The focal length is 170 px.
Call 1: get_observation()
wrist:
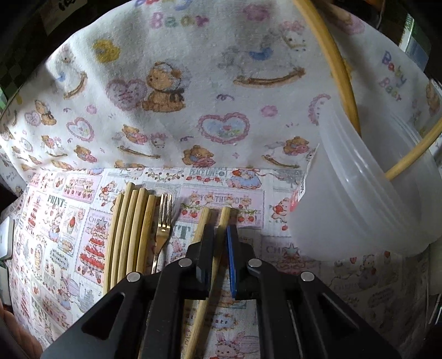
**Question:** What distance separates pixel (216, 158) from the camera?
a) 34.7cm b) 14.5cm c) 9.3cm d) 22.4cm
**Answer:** b

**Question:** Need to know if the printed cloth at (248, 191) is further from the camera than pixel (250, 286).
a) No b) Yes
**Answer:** b

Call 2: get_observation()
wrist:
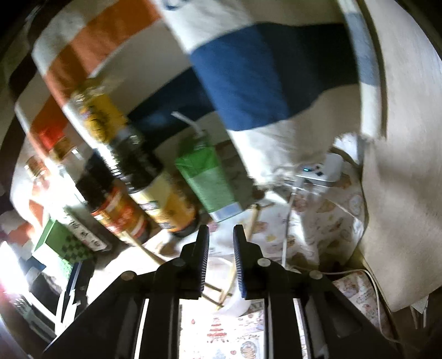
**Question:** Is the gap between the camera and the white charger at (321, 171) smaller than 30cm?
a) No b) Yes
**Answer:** b

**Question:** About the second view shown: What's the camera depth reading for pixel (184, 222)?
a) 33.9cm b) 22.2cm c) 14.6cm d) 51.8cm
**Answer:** b

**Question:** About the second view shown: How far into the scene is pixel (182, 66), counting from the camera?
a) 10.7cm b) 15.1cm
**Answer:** b

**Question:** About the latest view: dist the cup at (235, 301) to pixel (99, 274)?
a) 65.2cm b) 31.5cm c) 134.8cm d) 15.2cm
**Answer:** b

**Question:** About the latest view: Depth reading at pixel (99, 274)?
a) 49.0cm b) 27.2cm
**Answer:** b

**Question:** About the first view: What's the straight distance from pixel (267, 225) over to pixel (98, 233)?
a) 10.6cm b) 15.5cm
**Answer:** b

